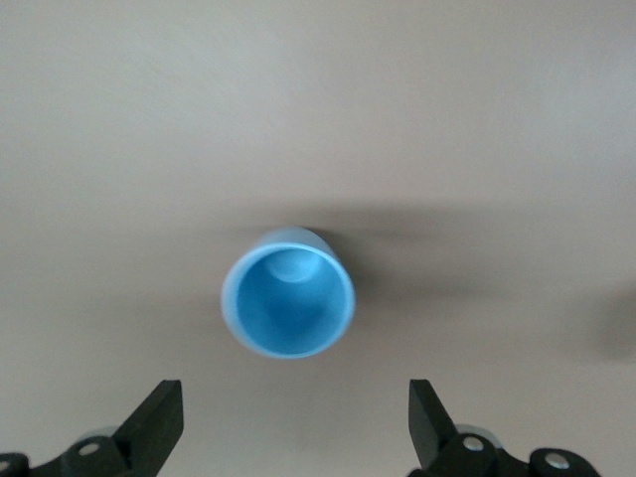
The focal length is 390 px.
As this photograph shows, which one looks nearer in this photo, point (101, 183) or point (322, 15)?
point (322, 15)

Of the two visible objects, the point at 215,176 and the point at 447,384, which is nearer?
the point at 215,176

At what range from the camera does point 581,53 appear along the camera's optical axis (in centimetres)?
31.1

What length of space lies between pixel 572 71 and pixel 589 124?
0.157ft

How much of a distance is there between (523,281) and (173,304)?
326 mm

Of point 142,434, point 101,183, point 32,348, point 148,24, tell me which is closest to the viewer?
point 142,434

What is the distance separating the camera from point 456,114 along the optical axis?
32.0 centimetres

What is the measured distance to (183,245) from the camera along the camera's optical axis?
1.112ft

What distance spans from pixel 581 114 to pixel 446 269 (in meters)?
0.173

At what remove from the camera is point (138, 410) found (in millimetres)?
125

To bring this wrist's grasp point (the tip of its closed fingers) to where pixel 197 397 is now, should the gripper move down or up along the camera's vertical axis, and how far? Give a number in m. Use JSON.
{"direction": "down", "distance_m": 0.092}

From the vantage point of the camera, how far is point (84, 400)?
373 mm

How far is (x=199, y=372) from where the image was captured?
1.221 feet

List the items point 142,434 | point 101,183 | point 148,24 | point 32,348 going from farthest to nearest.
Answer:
point 32,348 → point 101,183 → point 148,24 → point 142,434

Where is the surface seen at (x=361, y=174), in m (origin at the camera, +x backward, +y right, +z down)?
(-0.330, 0.034, -0.059)

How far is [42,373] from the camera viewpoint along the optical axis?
36.3 centimetres

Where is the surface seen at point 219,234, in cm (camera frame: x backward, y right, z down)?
(-33.8, -8.9, -0.8)

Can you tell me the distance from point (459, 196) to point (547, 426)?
273 mm

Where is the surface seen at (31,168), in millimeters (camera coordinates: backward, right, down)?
(-314, -239, -61)

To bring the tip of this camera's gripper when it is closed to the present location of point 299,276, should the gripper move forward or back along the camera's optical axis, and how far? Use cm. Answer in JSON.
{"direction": "forward", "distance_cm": 16.9}

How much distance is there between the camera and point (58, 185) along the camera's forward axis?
319mm

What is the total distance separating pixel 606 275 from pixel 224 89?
38.6 centimetres

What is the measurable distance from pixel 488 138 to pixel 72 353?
425 millimetres

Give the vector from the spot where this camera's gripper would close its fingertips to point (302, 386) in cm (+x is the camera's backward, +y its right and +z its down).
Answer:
(-21.9, -0.8, 8.0)

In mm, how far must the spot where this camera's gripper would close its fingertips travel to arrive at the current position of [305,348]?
99

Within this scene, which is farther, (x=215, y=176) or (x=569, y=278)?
(x=569, y=278)

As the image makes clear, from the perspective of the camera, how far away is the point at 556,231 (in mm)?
350
